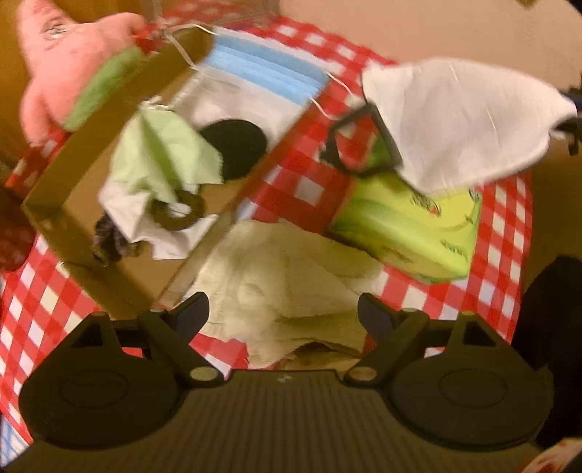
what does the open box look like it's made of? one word Cardboard
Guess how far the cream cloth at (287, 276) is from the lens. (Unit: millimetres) 232
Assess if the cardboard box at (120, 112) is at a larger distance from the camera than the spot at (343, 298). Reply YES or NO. YES
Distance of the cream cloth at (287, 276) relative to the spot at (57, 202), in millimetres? 299
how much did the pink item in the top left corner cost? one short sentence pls I can't tell its price from a photo.
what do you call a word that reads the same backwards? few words A palindrome
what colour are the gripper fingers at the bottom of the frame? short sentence The gripper fingers are black.
